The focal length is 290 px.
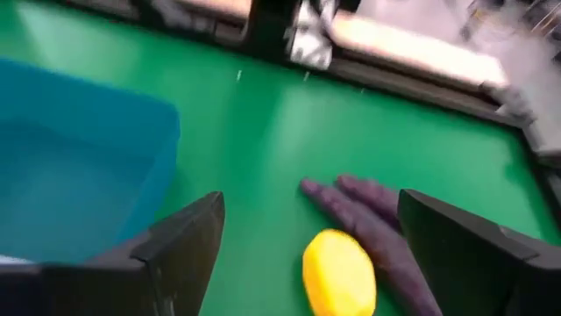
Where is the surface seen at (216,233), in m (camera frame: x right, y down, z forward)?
(-0.022, 0.025, 0.097)

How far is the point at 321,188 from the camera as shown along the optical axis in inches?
11.02

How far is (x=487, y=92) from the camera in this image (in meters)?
0.45

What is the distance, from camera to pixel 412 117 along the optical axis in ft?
1.35

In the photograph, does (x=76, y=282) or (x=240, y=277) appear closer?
(x=76, y=282)

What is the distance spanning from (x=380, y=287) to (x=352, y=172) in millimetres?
123

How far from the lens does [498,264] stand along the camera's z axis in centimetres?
6.3

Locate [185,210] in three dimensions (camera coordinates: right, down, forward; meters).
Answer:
(-0.029, 0.015, 0.087)

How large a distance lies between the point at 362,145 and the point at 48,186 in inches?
12.67

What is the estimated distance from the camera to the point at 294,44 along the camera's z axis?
38.4 cm

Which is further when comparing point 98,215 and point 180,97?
point 180,97

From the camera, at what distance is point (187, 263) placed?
0.07m

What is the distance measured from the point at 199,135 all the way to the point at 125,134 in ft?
0.24

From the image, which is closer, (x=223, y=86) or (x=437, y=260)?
(x=437, y=260)

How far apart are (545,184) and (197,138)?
0.45 metres

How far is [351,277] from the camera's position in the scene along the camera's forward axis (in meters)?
0.20

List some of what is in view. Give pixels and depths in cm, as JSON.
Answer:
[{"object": "lemon", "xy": [338, 274], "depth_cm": 20.2}]

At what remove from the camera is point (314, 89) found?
1.294 ft
